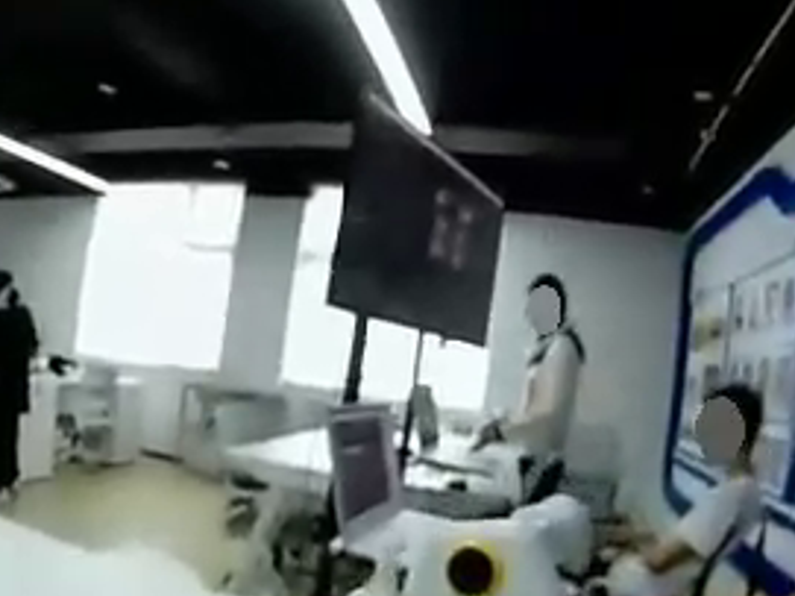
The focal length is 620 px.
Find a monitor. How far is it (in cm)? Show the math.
Location: (418, 239)
Edges: (405, 324), (435, 144)
Apparent size = sqrt((435 - 405)^2 + (324 - 144)^2) = 182 px
True size: about 34.4 cm
Distance = focal length * true size / apparent size = 620 * 34.4 / 182 = 117.2 cm
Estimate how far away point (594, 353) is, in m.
4.37
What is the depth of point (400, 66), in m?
2.65
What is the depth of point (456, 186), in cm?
121.8
